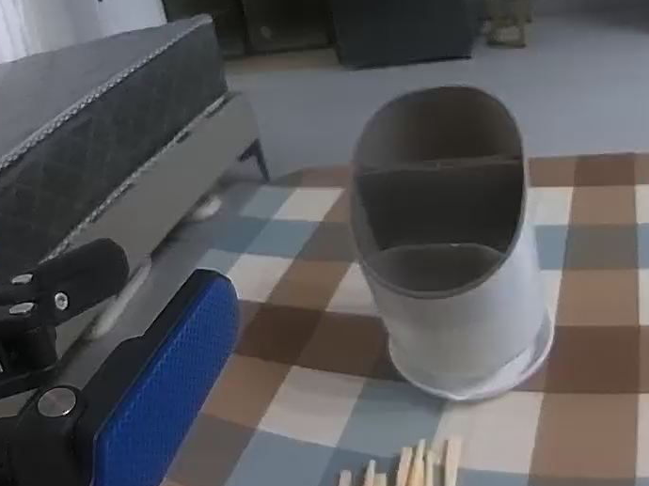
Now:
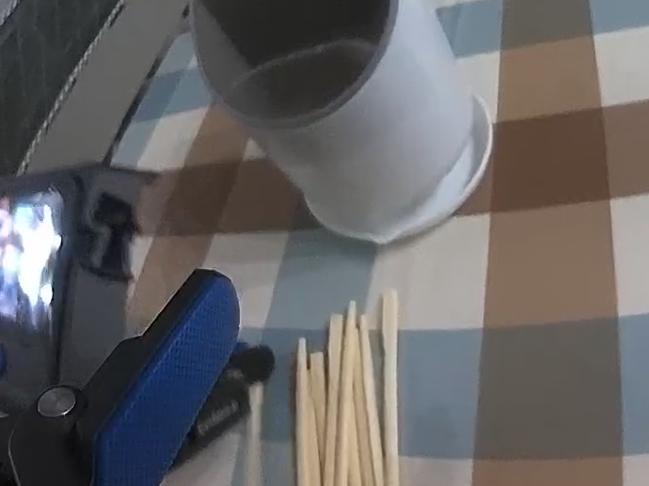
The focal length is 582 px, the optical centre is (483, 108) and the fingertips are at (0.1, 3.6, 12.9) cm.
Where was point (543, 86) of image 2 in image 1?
[594, 303]
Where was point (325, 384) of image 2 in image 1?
out of view
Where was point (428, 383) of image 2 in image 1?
out of view
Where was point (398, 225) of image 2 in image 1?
[470, 389]
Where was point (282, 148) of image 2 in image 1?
[398, 311]
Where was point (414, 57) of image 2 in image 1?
[520, 265]
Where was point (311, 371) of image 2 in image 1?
out of view
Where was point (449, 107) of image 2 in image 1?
[531, 307]
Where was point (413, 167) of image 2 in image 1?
[494, 347]
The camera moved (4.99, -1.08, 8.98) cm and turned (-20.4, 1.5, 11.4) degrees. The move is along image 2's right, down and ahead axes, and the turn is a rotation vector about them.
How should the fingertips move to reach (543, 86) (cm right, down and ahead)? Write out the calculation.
Match in image 1: (594, 303)
Lens distortion: too large to triangulate
Estimated depth ≈ 35.3 cm
Right of the camera = (x − centre x) × depth ÷ focal length = (543 − 483) × 35.3 ÷ 582 = 3.6 cm
Down from the camera = (y − centre y) × depth ÷ focal length = (86 − 108) × 35.3 ÷ 582 = -1.3 cm
Offset = (right, down, depth) − fingertips = (3.6, -1.3, 35.3) − (0.1, 3.6, 12.9) = (3.5, -4.9, 22.4) cm
Between the fingers? no
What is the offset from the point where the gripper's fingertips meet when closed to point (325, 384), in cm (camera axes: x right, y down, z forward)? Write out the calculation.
Match in image 1: out of view, so can't triangulate
Estimated depth ≈ 25.7 cm
Right of the camera ≈ -7.8 cm
Down from the camera ≈ 13.7 cm
Offset = (right, down, depth) − fingertips = (-7.8, 13.7, 25.7) − (0.1, 3.6, 12.9) = (-7.9, 10.1, 12.8) cm
Between the fingers? no
